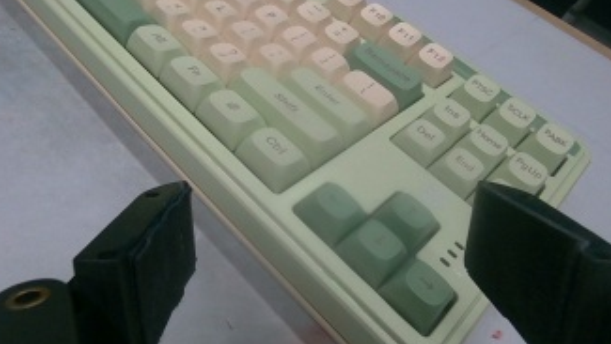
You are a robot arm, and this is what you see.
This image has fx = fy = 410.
> How much is the width of the Ctrl key seen at (267,151)?
~2.3 cm.
